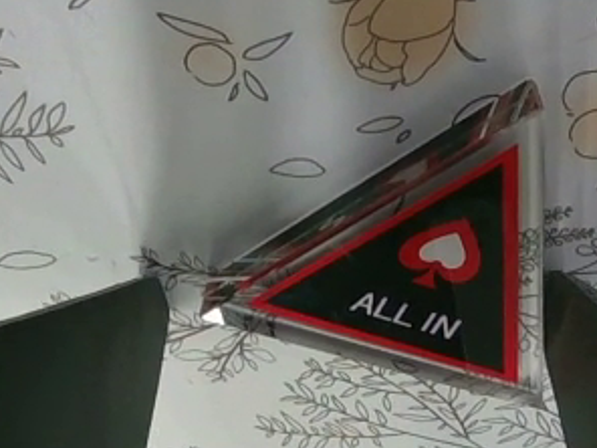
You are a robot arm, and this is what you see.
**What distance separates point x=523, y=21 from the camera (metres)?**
0.114

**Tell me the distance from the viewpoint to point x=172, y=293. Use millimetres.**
155

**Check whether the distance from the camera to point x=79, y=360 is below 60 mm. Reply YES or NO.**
NO

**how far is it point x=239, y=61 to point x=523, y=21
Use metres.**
0.043

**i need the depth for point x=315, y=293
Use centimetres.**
14.1

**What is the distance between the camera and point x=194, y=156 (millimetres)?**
134

